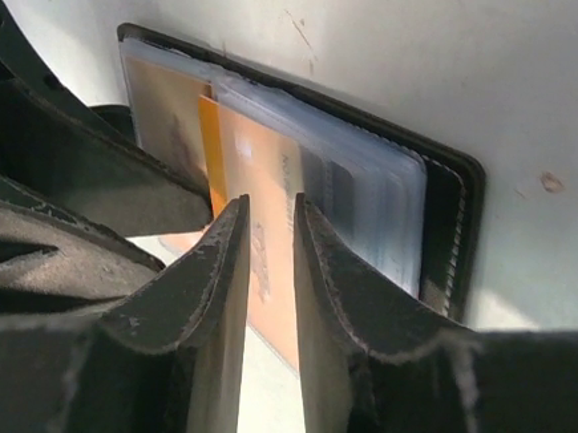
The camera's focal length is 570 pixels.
Looking at the gripper, is the black card holder seen at (x=453, y=172) off to its left or its right?

right

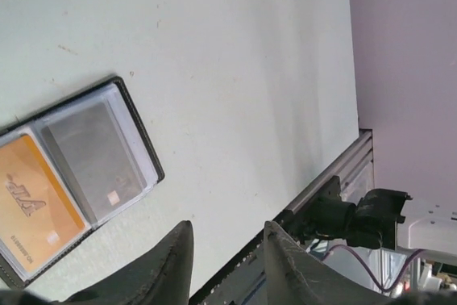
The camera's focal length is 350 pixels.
Looking at the gripper, is the tan card seen at (x=9, y=184) off to its left or its right?

left

